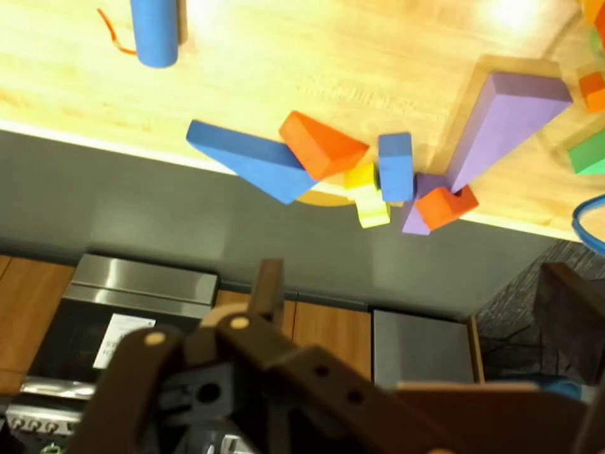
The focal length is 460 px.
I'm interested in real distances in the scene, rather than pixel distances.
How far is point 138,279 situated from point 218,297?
17.27 inches

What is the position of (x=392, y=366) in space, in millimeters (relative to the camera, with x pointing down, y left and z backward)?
(748, -488, -2464)

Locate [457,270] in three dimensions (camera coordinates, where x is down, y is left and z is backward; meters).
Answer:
(0.218, -0.768, -2.257)

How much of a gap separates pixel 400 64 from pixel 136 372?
42.1 centimetres

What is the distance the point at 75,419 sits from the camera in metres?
2.062

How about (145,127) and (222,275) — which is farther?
(222,275)

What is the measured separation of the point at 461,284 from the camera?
2.346m

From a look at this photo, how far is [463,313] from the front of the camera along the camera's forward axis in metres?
2.595

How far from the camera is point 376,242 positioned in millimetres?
2157

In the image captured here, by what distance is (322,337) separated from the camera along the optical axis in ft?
8.325

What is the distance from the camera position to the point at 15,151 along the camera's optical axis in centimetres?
196.8

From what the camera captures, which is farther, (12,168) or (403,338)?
(403,338)

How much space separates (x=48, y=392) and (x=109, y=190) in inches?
37.13

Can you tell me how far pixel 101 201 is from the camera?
7.138 ft

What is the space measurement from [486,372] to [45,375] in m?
2.428

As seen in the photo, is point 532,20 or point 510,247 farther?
point 510,247

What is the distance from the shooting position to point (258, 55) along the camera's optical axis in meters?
0.460

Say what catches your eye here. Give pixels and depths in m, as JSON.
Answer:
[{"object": "long flat blue triangular wedge", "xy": [255, 160], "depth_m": 0.516}, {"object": "stubby yellow block", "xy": [370, 205], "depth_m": 0.559}]
